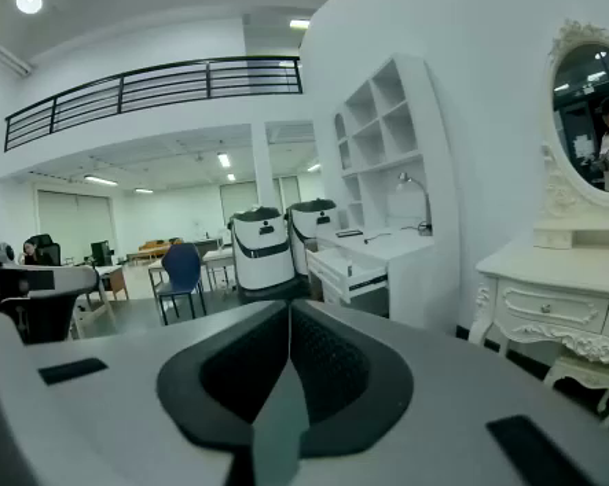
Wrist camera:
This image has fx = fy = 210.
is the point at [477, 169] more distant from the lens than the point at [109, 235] No
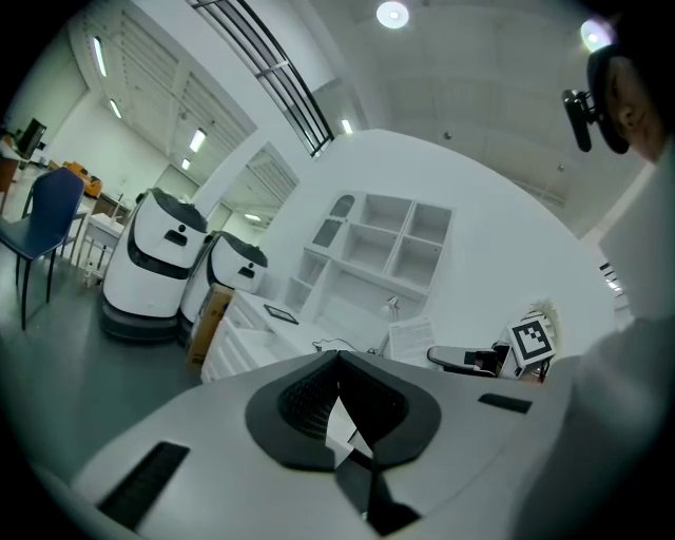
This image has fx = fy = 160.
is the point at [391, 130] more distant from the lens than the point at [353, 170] Yes
